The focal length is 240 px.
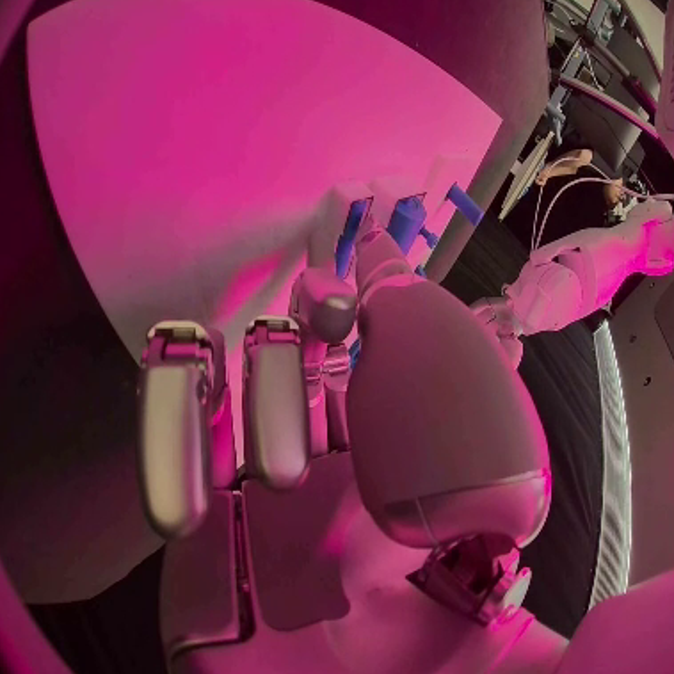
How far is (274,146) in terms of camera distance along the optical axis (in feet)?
0.243

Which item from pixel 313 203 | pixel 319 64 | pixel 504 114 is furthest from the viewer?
pixel 504 114

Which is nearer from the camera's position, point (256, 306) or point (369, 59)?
point (369, 59)

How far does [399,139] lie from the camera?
115 mm

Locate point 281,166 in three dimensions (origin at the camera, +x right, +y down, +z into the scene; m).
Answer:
(-0.022, -0.052, 0.082)

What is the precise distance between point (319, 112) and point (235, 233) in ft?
0.164

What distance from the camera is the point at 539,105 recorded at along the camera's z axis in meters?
0.298

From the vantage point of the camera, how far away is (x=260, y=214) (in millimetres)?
90

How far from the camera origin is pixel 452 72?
0.327 feet

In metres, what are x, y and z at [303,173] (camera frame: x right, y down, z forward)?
(-0.015, -0.055, 0.091)

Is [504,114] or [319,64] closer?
[319,64]

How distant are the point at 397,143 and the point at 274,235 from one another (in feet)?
0.272

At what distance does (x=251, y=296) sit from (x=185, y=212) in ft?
0.181

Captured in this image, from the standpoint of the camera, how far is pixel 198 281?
89 mm

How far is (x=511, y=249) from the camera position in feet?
5.744

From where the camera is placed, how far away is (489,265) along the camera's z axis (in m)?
1.501

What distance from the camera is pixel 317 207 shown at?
111 millimetres

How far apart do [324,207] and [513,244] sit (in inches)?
98.30

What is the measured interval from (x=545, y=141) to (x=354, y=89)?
5.384ft

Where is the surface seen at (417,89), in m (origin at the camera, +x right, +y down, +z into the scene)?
(0.040, -0.105, 0.095)

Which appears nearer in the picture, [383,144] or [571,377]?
[383,144]

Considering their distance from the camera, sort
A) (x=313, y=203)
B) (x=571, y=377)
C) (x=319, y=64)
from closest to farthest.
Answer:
(x=319, y=64), (x=313, y=203), (x=571, y=377)
